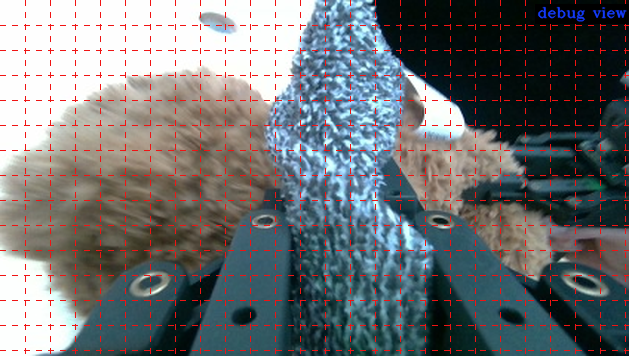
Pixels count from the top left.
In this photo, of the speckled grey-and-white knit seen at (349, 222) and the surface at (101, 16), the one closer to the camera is the speckled grey-and-white knit seen at (349, 222).
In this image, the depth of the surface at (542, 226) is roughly 23.4 cm.
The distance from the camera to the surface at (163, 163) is 12.0 cm.
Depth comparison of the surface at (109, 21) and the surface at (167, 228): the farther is the surface at (109, 21).
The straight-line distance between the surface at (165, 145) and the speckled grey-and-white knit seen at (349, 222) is 8.8 cm.
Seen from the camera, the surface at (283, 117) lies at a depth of 8.9 cm.
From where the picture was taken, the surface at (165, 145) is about 12.4 cm away.
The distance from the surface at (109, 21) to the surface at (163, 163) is 28.6 cm.
